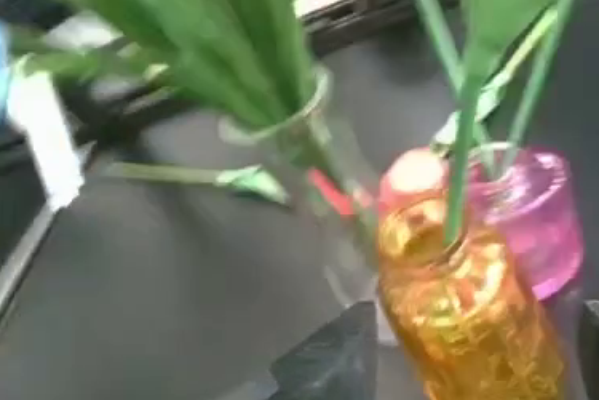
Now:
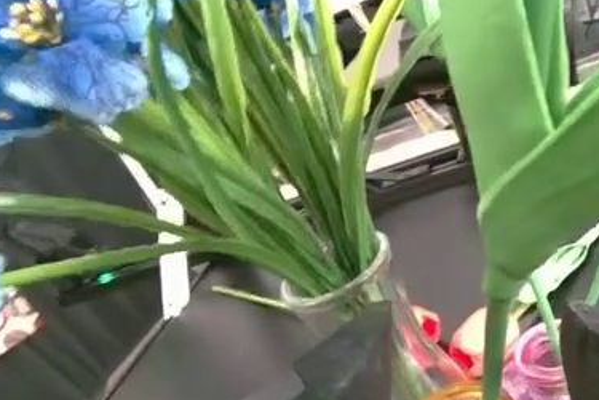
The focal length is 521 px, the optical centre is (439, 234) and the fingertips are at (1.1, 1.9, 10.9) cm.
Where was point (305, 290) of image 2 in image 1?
[250, 123]
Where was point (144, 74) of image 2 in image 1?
out of view
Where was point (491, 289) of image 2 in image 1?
[469, 67]
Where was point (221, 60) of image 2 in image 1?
out of view
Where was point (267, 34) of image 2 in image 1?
out of view
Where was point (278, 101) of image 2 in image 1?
out of view
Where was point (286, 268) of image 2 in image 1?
[231, 99]
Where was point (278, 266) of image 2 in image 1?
[223, 97]
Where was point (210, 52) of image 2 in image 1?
out of view
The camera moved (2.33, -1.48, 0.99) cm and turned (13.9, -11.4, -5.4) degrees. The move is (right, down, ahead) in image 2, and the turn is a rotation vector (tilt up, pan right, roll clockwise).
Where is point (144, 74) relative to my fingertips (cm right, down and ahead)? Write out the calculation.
Same point in image 1: out of view, so can't triangulate
Depth ≈ 10.9 cm
Right of the camera = (x − centre x) × depth / focal length = (144 − 439) × 10.9 / 521 = -6.2 cm
Down from the camera = (y − centre y) × depth / focal length = (74 − 234) × 10.9 / 521 = -3.3 cm
From the fingertips = (right, down, depth) − fingertips = (-6.2, -3.3, 10.9) − (1.1, 1.9, 10.9) = (-7.3, -5.2, 0.0) cm
Between the fingers? no
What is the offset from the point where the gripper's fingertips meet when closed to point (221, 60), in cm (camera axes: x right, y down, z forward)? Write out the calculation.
Same point in image 1: out of view, so can't triangulate
Depth ≈ 13.7 cm
Right of the camera = (x − centre x) × depth / focal length = (221 − 439) × 13.7 / 521 = -5.7 cm
Down from the camera = (y − centre y) × depth / focal length = (60 − 234) × 13.7 / 521 = -4.6 cm
From the fingertips = (right, down, depth) − fingertips = (-5.7, -4.6, 13.7) − (1.1, 1.9, 10.9) = (-6.8, -6.5, 2.8) cm
Between the fingers? no
